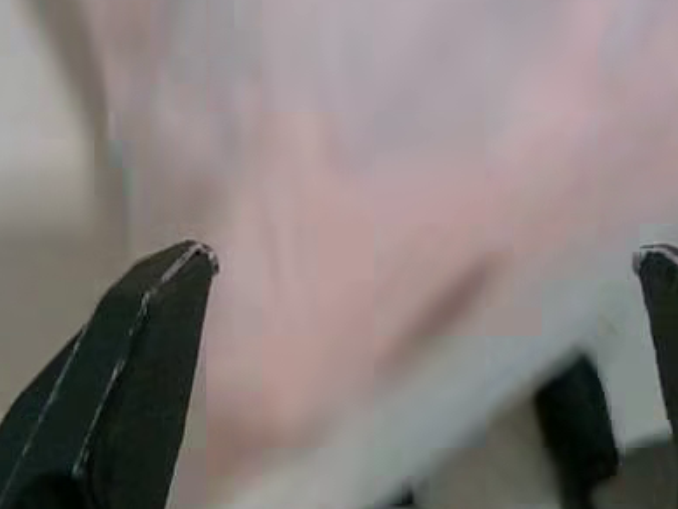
Measure the point at [173, 296] to the point at [70, 427], straight line.
a: 0.024 m b: 0.051 m c: 0.011 m d: 0.005 m
-> a
Measure the point at [70, 439] to the point at [16, 27], straight line.
a: 0.231 m b: 0.092 m c: 0.146 m
-> a
Measure the point at [89, 382] to the point at [7, 504], straight line.
a: 0.028 m b: 0.014 m c: 0.055 m
-> b
